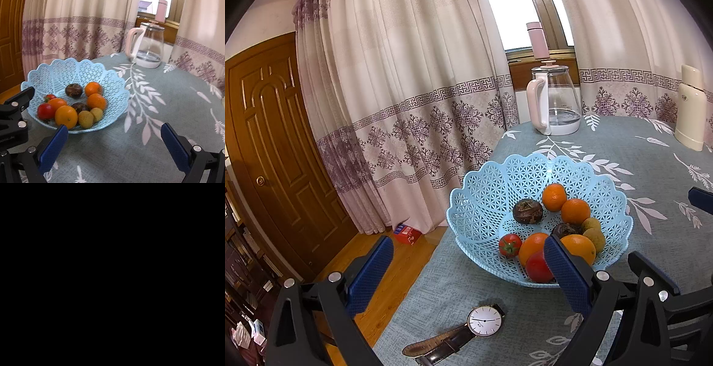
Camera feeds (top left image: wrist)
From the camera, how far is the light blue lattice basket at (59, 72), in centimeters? It's about 27.2 centimeters away.
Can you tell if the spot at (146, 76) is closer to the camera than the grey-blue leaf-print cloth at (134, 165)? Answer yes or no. No.
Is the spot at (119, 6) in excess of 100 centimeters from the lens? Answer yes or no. No.
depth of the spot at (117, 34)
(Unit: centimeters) 65.2 centimeters.
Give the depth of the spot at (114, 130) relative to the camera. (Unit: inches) Its depth is about 8.2 inches.
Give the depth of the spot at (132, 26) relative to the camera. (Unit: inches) Roughly 24.7 inches.
